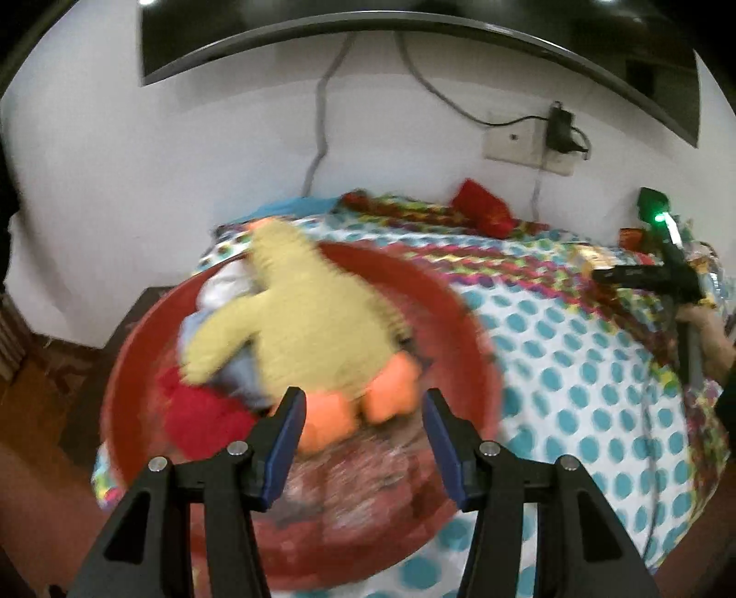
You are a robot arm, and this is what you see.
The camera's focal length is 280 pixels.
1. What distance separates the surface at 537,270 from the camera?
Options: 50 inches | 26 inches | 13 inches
13 inches
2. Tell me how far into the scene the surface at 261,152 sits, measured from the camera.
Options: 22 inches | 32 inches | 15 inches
15 inches
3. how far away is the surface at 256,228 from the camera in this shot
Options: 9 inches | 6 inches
9 inches
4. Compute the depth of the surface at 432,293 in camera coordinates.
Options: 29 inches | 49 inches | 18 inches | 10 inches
10 inches
